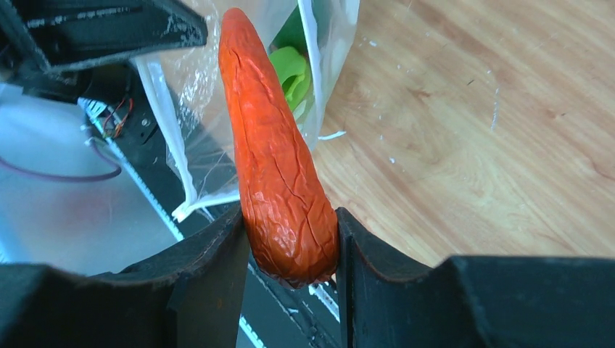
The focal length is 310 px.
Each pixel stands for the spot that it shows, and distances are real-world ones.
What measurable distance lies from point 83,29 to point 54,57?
20mm

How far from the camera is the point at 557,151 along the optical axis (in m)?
0.268

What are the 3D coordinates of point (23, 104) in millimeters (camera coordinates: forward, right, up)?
(568, -518, 125)

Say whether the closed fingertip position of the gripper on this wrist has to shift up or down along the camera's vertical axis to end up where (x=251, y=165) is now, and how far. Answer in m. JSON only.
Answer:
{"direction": "up", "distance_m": 0.021}

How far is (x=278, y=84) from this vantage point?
0.140 metres

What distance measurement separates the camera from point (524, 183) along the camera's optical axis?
277 mm

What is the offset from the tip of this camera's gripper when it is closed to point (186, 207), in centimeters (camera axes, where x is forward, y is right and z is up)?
(7.9, -8.0, -0.8)

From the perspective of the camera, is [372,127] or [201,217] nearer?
[372,127]

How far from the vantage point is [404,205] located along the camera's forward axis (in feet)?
1.037

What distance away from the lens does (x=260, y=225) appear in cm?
11.3

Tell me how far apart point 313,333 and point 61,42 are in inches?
13.47

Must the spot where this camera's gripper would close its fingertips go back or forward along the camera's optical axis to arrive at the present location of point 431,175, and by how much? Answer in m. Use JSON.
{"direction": "forward", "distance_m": 0.157}

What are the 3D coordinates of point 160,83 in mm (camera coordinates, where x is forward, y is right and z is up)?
(192, -89, 55)

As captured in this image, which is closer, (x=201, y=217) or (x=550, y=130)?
(x=550, y=130)

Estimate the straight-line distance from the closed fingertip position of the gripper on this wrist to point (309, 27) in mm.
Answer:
108

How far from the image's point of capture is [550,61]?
0.270 meters

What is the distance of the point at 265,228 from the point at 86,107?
0.532 meters

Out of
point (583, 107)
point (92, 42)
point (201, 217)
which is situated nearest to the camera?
point (92, 42)

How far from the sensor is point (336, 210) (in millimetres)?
135

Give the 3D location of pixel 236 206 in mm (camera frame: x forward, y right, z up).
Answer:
(135, -29, -15)

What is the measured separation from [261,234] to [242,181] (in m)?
0.025

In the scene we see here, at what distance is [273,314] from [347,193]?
170 millimetres

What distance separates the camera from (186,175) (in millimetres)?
223

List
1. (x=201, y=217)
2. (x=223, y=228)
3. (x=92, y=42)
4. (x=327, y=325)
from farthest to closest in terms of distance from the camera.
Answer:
(x=201, y=217) → (x=327, y=325) → (x=92, y=42) → (x=223, y=228)

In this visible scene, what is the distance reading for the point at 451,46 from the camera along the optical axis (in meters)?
0.300

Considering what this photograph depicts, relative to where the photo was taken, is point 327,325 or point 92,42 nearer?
point 92,42

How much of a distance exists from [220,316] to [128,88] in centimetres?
45.0
